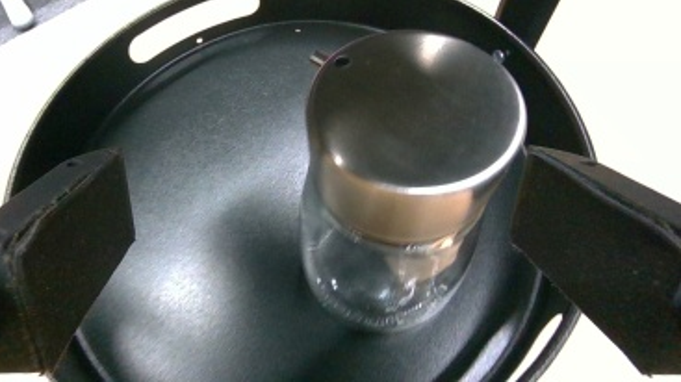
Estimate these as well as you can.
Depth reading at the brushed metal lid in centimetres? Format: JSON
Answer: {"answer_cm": 9.5}
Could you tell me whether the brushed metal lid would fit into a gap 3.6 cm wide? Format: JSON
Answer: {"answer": false}
